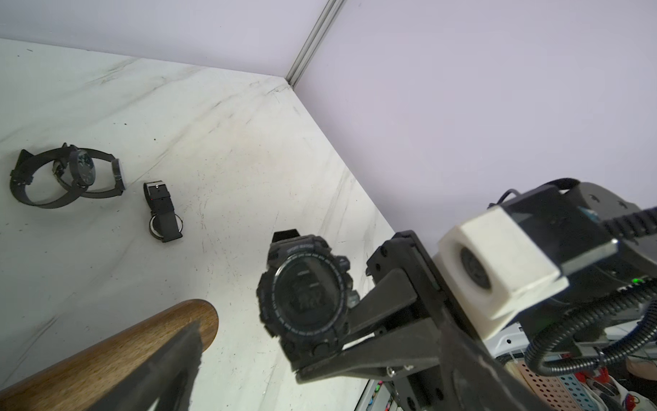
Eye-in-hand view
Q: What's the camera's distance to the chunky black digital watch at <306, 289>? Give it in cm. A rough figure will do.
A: Somewhere near 13cm.
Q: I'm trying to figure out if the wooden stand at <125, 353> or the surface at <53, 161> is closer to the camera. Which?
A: The closer one is the wooden stand at <125, 353>.
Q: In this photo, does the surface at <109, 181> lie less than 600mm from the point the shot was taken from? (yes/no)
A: yes
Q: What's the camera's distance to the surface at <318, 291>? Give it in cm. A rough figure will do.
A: It's 13cm away.
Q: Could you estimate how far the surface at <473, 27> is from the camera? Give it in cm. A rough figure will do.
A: Estimated at 56cm.
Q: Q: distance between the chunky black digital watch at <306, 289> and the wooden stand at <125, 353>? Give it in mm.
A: Somewhere around 180mm.
